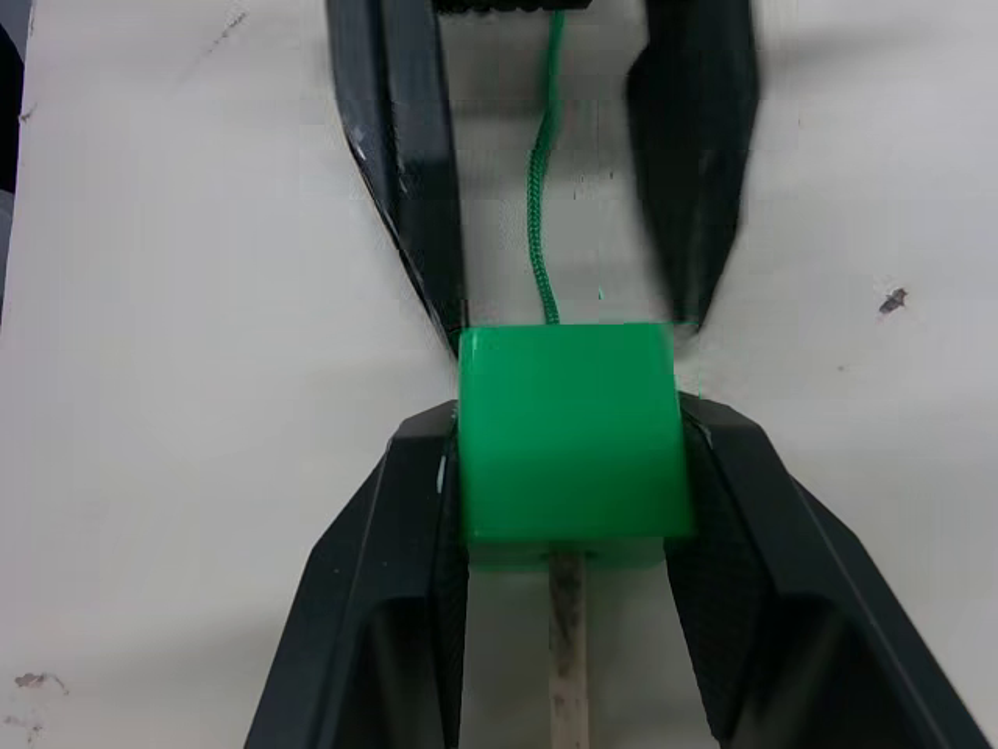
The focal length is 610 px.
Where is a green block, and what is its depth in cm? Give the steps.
Location: (569, 428)
Edges: (572, 326), (577, 549)
Size in the image = sqrt((577 - 572)^2 + (549 - 326)^2) = 223 px
True size: about 2.8 cm
Distance from the camera = focal length * true size / size in the image = 610 * 2.8 / 223 = 7.7 cm
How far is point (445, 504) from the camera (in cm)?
6.7
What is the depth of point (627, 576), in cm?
8.6
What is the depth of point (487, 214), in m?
0.12
